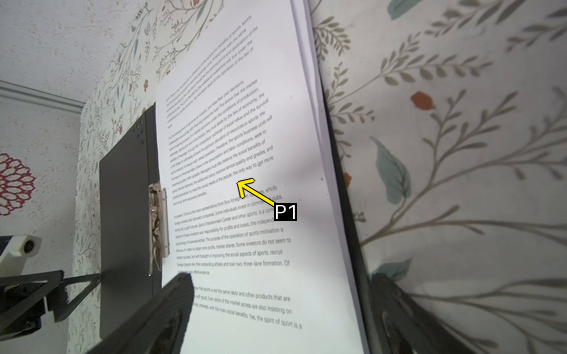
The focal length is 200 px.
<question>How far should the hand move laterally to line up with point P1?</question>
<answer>Probably 30 mm left.</answer>
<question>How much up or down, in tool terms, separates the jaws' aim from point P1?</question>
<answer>Go 13 mm up.</answer>
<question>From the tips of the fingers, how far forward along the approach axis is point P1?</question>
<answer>69 mm forward.</answer>
